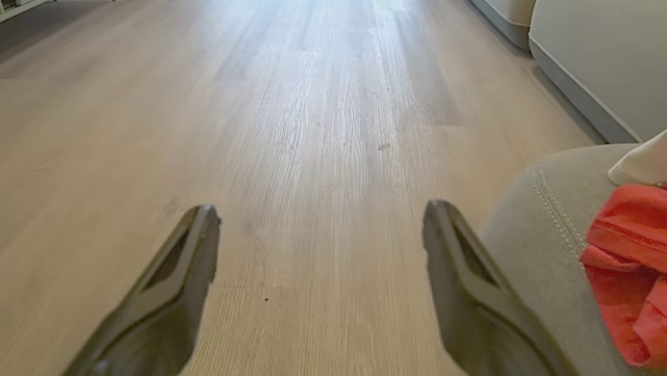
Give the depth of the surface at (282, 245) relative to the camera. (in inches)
36.9 inches
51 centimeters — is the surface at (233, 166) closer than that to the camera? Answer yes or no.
no
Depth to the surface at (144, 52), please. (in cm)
188.8 centimeters
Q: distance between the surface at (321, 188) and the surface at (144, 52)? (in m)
1.165 meters
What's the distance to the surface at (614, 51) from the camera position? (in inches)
44.0 inches
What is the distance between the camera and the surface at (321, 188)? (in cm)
109.8 centimeters
